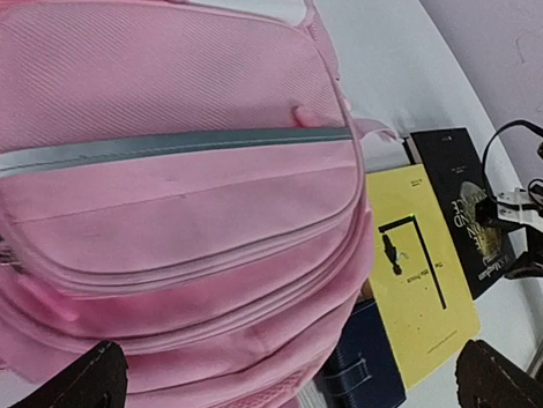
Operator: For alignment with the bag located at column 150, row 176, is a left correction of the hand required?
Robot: yes
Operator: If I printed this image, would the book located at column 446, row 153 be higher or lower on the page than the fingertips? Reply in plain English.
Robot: In the image, the book located at column 446, row 153 appears higher than the fingertips.
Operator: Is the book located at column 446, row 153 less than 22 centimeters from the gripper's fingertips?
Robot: no
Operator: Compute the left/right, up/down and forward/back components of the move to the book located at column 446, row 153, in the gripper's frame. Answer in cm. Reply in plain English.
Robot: Shift 19.5 centimeters right, 10.8 centimeters down and 38.9 centimeters forward.
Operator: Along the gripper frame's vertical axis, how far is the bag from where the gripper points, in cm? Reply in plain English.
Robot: Just 1.3 centimeters up.
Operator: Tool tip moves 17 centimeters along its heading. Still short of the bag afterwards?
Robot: no
